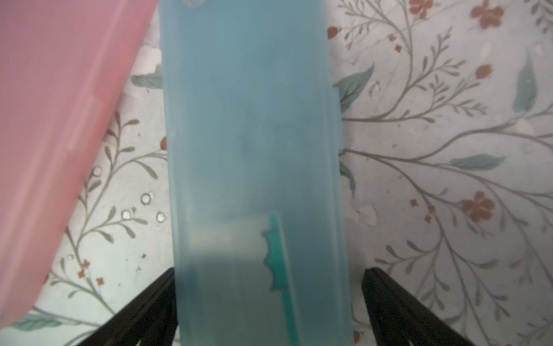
(1) What is the distance between the camera and the pink case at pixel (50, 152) in centimeters?
Solution: The pink case sits about 8.6 cm away.
(2) To aim straight at the pink case, how far up or down in the tool frame should the gripper travel in centimeters?
Solution: Looks like 5.6 cm up.
(3) For alignment with the pink case, what lateral step should the arm take in centimeters?
Solution: 10.1 cm left, approximately.
